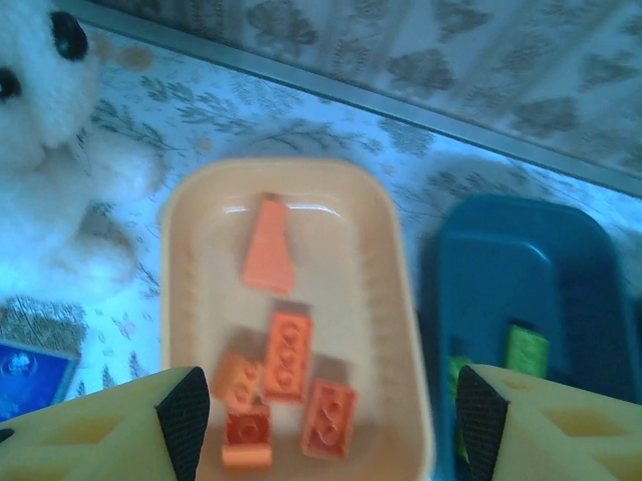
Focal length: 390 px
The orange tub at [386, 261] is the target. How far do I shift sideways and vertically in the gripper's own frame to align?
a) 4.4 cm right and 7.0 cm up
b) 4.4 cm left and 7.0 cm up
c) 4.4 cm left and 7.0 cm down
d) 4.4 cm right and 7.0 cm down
d) 4.4 cm right and 7.0 cm down

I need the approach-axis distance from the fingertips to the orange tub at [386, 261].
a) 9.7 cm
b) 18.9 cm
b) 18.9 cm

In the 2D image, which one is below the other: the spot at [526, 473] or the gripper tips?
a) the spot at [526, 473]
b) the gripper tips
a) the spot at [526, 473]

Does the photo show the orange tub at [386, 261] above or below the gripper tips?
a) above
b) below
a) above

